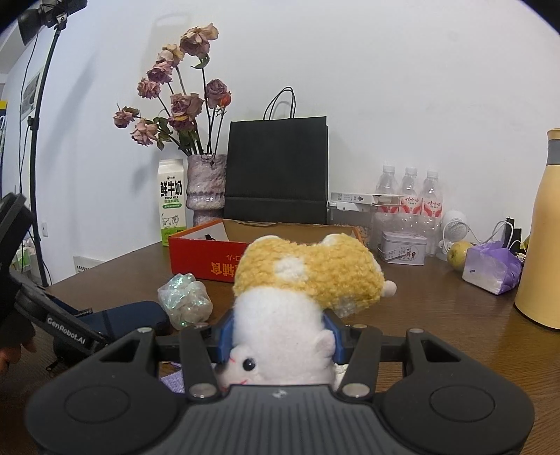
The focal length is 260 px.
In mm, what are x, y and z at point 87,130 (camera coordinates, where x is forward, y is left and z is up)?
(841, 880, 556)

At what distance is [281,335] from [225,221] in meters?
0.556

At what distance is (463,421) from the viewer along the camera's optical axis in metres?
0.037

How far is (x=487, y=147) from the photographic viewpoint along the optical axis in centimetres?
52.4

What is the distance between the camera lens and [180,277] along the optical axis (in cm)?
28.8

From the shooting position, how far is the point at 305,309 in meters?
0.124

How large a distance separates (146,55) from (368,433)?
1.168 meters

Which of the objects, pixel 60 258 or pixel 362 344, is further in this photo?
pixel 60 258

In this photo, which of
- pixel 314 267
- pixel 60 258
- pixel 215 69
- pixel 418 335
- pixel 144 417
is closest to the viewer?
pixel 144 417

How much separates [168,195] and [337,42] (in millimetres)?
652

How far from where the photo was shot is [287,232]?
606 millimetres

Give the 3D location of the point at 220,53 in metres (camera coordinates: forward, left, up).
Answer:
(0.643, 0.195, 0.642)

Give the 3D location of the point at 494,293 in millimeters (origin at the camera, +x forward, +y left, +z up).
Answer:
(360, -398, -76)

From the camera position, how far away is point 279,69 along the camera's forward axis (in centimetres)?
62.2

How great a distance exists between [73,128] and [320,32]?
3.871 feet

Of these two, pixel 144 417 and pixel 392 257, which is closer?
pixel 144 417

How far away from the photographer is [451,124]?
1.779ft

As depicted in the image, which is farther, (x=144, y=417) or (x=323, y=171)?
(x=323, y=171)

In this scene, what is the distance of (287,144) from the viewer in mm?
572

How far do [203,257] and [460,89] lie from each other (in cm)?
80.4

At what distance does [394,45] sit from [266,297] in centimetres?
80.4

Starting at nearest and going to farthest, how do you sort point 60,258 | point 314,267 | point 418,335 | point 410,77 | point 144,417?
point 144,417 → point 418,335 → point 314,267 → point 410,77 → point 60,258

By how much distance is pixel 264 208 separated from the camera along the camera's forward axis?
620 mm
